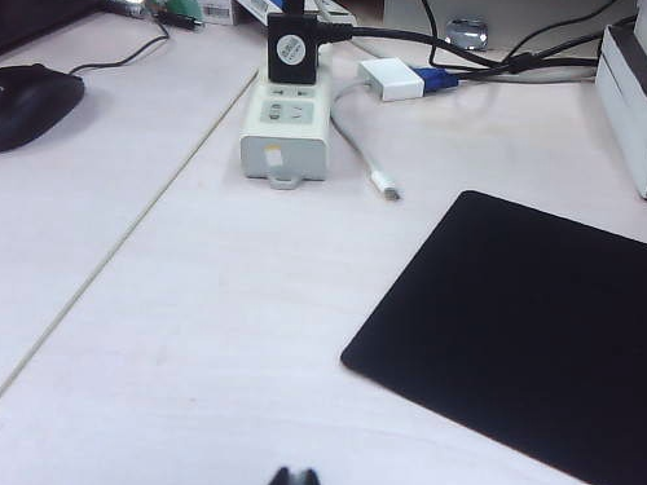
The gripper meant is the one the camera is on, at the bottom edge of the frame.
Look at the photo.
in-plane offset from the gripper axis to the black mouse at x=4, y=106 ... left: 0.23 m and down: 0.03 m
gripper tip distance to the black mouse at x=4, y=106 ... 0.40 m
